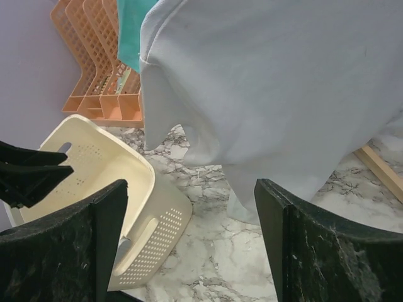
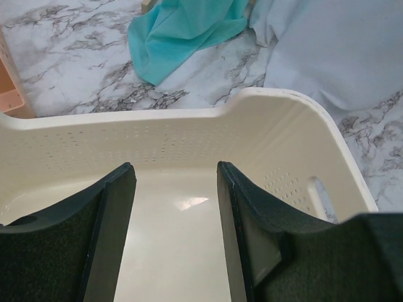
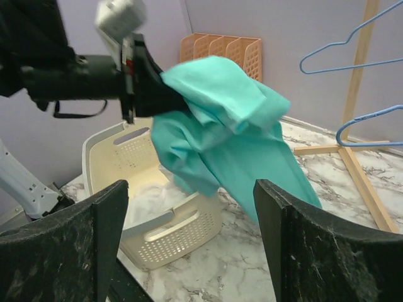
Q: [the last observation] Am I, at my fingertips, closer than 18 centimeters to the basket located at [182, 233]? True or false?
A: False
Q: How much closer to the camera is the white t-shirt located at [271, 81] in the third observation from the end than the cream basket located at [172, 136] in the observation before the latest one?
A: 4.3 centimeters
